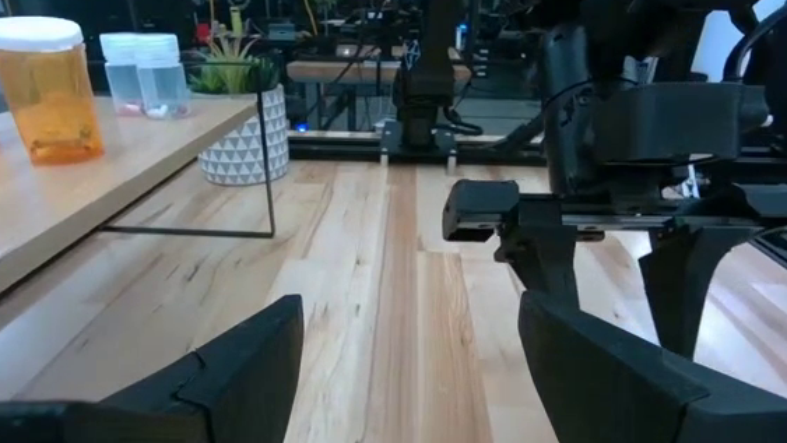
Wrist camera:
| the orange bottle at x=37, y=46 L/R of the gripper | left |
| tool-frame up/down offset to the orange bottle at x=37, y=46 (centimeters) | up 6.8 |
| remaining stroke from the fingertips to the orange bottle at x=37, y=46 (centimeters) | 15.2 |
